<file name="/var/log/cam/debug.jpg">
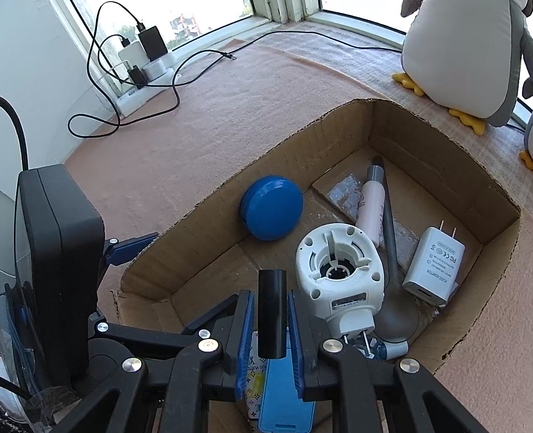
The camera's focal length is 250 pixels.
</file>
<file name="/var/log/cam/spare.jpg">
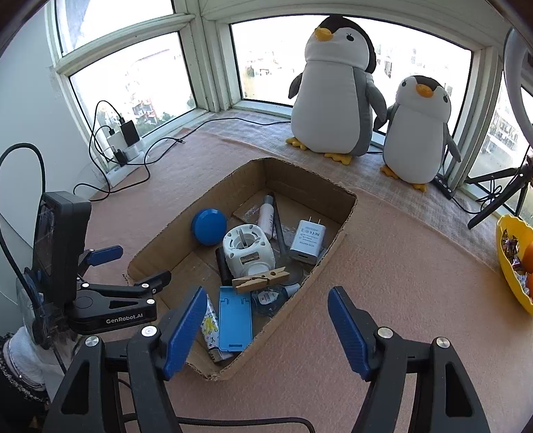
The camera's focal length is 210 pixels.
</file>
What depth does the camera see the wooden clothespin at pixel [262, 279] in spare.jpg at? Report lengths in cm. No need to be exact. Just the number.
21
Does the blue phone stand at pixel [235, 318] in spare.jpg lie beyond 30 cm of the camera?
no
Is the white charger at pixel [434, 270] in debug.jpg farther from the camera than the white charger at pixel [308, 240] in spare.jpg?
no
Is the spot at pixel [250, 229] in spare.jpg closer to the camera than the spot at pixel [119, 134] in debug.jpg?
yes
